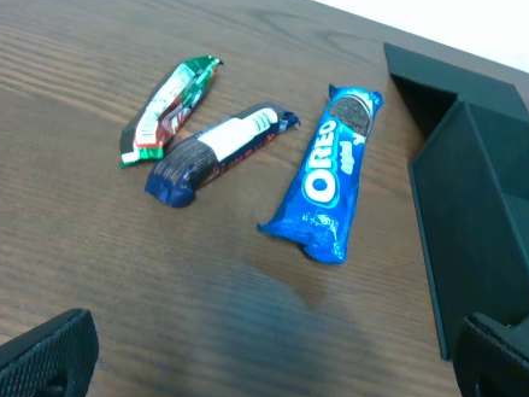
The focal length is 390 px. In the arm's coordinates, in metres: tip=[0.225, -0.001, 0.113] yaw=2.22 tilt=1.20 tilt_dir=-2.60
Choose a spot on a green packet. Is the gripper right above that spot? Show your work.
Green packet: pixel (153, 127)
Where the gripper would land: below the image
Error right in the image ≈ -0.058 m
Error up in the image ≈ 0.176 m
Image right, in the arm's axes = (cos(yaw), sin(yaw)) = (cos(2.22), sin(2.22)) = (-0.605, 0.797)
Image up, in the arm's axes = (-sin(yaw), cos(yaw)) = (-0.797, -0.605)
Move = error right × image right + error up × image up = -0.058 × (-0.605, 0.797) + 0.176 × (-0.797, -0.605) = (-0.105, -0.153) m
Goal = tip + move = (0.225, -0.001) + (-0.105, -0.153) = (0.120, -0.154) m
Distance to move = √((-0.105)² + (-0.153)²) = 0.186 m
Lined up (within 0.02 m)? 0.186 ≥ 0.02, so no
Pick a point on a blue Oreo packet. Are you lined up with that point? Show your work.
Blue Oreo packet: pixel (311, 221)
Where the gripper would land: below the image
Error right in the image ≈ 0.052 m
Error up in the image ≈ 0.115 m
Image right, in the arm's axes = (cos(yaw), sin(yaw)) = (cos(2.22), sin(2.22)) = (-0.605, 0.797)
Image up, in the arm's axes = (-sin(yaw), cos(yaw)) = (-0.797, -0.605)
Move = error right × image right + error up × image up = 0.052 × (-0.605, 0.797) + 0.115 × (-0.797, -0.605) = (-0.123, -0.028) m
Goal = tip + move = (0.225, -0.001) + (-0.123, -0.028) = (0.102, -0.029) m
Distance to move = √((-0.123)² + (-0.028)²) = 0.126 m
Lined up (within 0.02 m)? 0.126 ≥ 0.02, so no
